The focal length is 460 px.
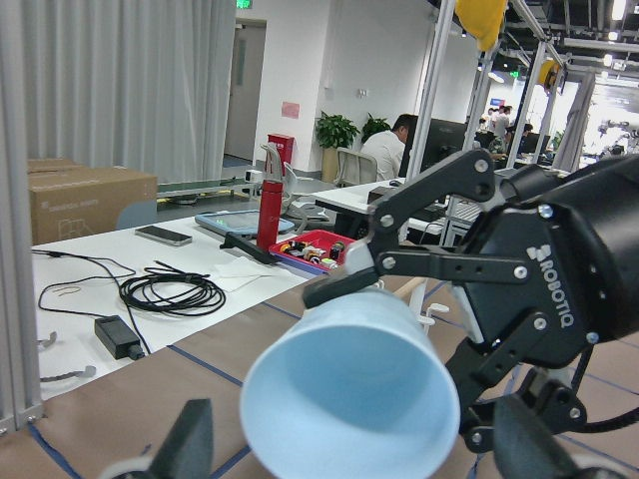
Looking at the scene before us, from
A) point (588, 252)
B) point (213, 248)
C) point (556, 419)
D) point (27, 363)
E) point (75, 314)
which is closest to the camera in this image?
point (588, 252)

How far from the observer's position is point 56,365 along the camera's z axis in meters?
0.766

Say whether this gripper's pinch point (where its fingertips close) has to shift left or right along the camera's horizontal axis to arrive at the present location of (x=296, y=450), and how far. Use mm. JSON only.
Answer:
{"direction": "left", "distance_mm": 25}

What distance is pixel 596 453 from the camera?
657 mm

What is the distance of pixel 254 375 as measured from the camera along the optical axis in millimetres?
209

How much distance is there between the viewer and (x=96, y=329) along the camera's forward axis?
85.8cm

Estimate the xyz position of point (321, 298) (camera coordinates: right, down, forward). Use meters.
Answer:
(0.000, 0.027, 0.216)

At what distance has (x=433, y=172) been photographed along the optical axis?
209mm

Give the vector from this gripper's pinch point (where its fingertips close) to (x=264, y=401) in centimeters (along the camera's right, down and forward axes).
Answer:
(-4.0, 1.8, 5.7)

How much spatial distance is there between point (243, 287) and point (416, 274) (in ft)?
3.234

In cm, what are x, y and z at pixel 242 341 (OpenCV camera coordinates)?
(-13.5, 17.0, 78.6)

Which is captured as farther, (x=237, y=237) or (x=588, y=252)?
(x=237, y=237)

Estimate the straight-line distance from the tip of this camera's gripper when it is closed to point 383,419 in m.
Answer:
0.077

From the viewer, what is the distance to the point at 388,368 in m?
0.244

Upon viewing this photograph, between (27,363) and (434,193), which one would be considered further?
(27,363)

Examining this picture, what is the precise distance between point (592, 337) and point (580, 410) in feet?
0.121

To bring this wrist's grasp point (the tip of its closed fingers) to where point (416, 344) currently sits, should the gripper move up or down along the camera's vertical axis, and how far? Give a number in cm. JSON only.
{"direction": "up", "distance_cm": 1.9}

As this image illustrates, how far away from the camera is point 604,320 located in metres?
0.205

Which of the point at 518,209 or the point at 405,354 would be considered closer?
the point at 518,209

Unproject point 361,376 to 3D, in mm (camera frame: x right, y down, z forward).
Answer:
(22, 73, 249)

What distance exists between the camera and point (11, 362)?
1.629 feet

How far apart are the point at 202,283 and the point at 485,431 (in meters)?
0.977

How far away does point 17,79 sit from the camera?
16.83 inches

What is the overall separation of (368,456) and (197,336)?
61.0 centimetres

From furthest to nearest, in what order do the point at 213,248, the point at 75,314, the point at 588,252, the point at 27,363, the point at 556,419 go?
the point at 213,248, the point at 75,314, the point at 27,363, the point at 556,419, the point at 588,252

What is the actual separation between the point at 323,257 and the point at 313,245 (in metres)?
0.103

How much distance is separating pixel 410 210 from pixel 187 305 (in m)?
0.889
